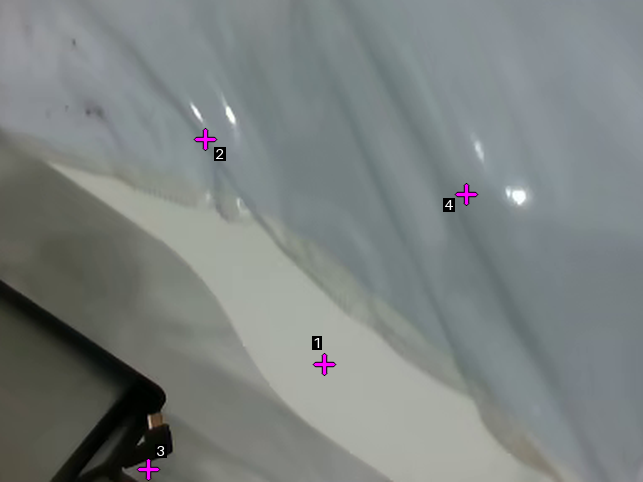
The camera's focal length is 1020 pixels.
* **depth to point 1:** 11.0 inches
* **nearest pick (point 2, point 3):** Point 2
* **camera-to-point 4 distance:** 9.4 inches
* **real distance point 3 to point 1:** 12.4 inches
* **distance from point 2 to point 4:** 2.7 inches
